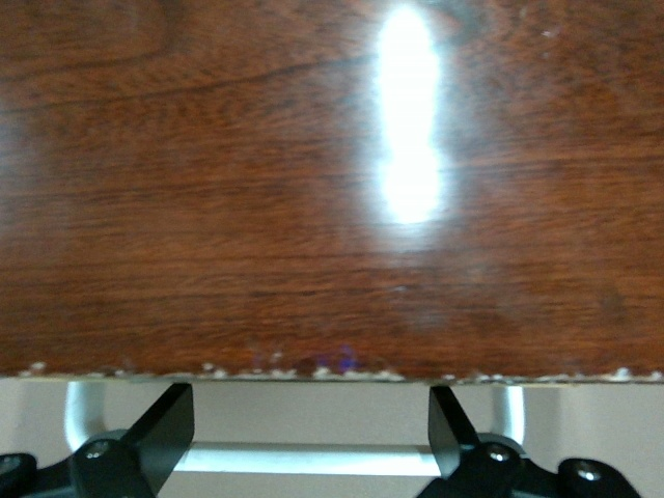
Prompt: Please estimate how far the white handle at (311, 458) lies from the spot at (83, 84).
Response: That's roughly 14.1cm.

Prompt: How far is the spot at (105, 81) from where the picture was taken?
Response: Approximately 11.6cm.

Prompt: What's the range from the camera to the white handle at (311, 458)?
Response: Looks like 14.3cm.

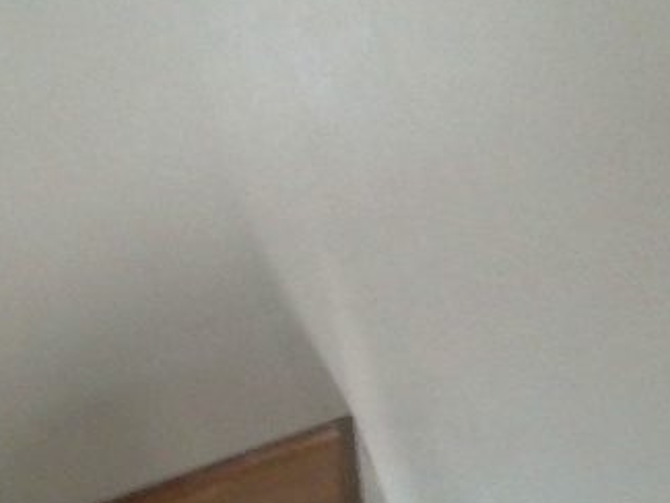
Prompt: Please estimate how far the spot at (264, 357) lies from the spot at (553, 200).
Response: That's roughly 22.1cm.

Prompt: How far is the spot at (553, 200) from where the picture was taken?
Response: Approximately 54.1cm.

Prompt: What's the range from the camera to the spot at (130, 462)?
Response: Looks like 54.3cm.

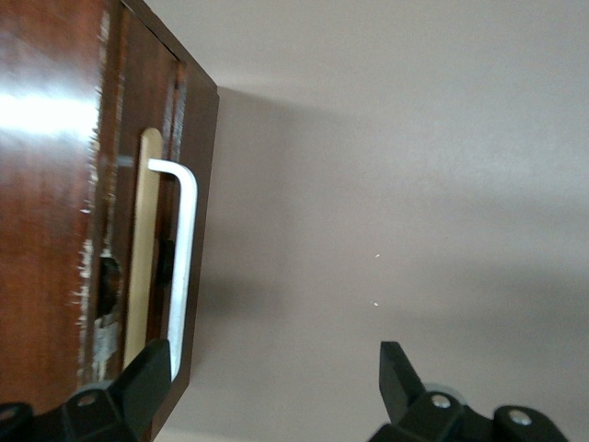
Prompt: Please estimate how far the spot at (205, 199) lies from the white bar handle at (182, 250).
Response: That's roughly 15.0cm.

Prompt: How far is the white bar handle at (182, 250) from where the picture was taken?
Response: Approximately 24.6cm.

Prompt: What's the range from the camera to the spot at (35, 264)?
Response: Looks like 19.0cm.

